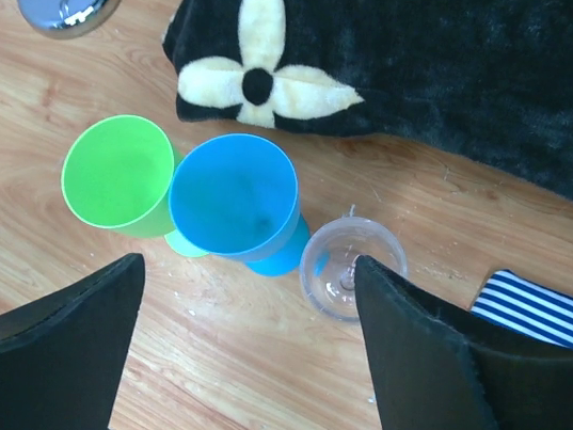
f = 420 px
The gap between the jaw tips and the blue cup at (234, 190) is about 187 millimetres.
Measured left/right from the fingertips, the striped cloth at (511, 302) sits 219 millimetres to the right.
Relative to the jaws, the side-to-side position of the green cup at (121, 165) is 109 millimetres to the left.
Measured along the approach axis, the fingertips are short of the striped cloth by 89 millimetres.
